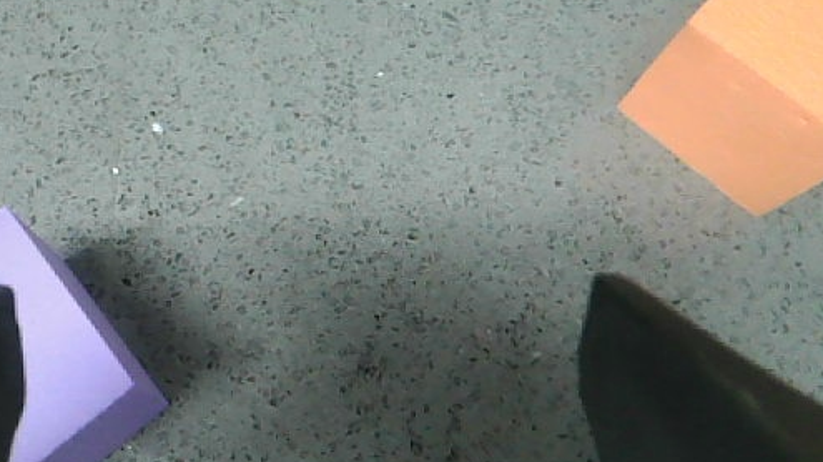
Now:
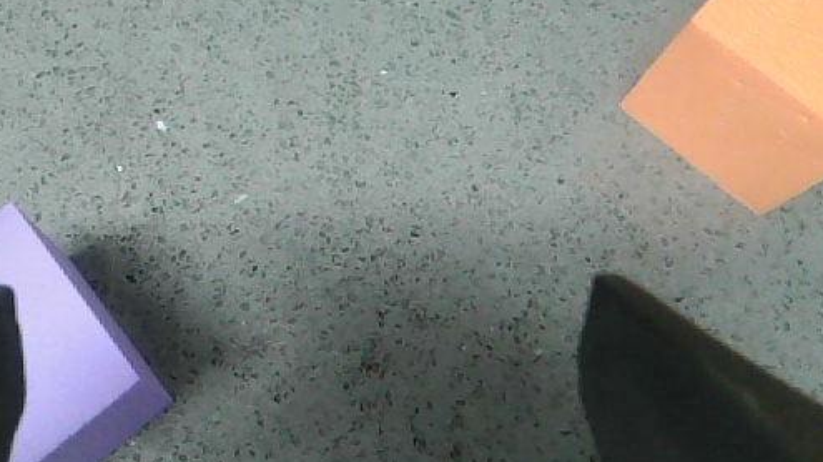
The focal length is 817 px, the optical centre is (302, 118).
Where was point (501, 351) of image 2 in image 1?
[498, 354]
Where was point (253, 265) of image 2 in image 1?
[250, 268]
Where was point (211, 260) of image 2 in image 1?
[208, 263]
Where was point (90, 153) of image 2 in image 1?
[86, 156]
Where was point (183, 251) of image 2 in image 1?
[179, 254]
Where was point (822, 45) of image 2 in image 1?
[820, 47]
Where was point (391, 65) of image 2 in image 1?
[388, 67]
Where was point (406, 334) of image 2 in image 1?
[403, 337]
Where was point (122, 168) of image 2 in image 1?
[117, 171]
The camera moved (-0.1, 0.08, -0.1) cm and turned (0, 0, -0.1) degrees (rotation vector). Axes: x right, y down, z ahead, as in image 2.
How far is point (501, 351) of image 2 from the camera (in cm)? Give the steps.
Match in image 1: (498, 354)
Lens distortion: small
Corrected for the turn = (498, 354) rotated by (0, 0, 0.1) degrees = (498, 354)
Disparity in x = 498 − 501 = -3 px, too small to triangulate
Estimated depth ≈ 26.5 cm
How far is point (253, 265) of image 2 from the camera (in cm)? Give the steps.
Match in image 1: (250, 268)
Lens distortion: small
Corrected for the turn = (250, 268) rotated by (0, 0, 0.1) degrees = (250, 268)
Disparity in x = 250 − 253 = -3 px, too small to triangulate
Estimated depth ≈ 27.4 cm
